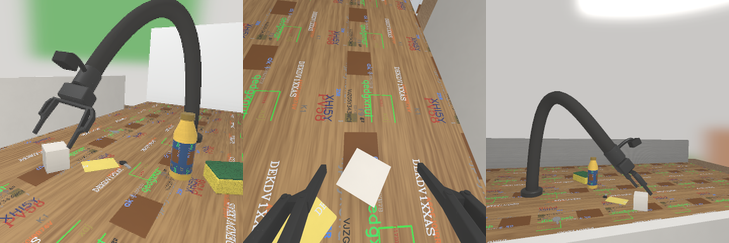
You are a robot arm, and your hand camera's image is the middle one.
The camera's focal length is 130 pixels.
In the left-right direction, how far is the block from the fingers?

left by 9 millimeters

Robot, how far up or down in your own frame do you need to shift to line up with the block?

down by 17 millimeters

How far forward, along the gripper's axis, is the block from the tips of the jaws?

5 millimeters

